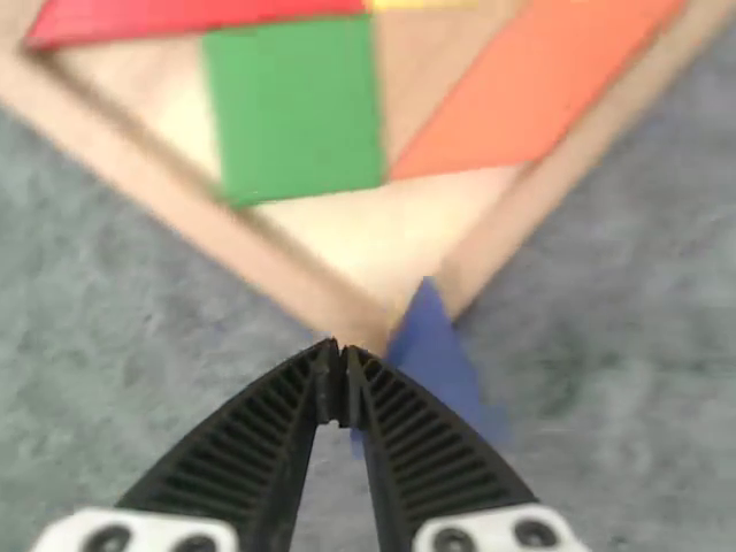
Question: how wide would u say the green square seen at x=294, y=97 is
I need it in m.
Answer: 0.036 m.

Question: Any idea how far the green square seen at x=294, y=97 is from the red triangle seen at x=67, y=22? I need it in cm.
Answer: 4.8 cm.

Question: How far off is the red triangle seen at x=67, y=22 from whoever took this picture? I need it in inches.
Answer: 4.2 in.

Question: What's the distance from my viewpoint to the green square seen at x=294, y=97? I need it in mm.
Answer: 115 mm.

